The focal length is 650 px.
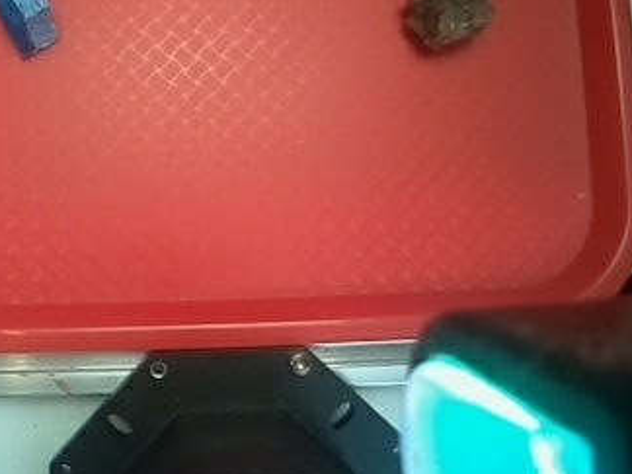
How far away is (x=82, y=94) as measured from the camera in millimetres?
286

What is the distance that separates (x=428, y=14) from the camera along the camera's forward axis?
31.2cm

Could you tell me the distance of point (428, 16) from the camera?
31.2cm

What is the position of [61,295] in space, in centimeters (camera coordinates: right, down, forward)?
(-11.6, 2.8, 28.5)

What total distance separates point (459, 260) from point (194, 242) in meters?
0.13

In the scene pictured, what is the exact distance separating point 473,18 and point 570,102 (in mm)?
66

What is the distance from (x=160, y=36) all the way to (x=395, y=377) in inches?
7.72

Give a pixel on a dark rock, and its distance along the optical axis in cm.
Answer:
(449,8), 31.0 cm

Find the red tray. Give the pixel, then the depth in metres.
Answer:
(170, 194), 0.296 metres

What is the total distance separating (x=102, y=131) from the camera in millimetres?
288

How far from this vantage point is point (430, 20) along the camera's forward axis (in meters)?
0.31

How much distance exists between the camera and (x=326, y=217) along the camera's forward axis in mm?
312

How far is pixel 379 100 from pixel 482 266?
0.306 feet

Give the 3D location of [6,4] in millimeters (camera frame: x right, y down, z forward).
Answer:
(-139, -106, 266)

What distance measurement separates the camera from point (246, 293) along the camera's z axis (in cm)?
30.4

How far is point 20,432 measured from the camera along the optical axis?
29.0 cm
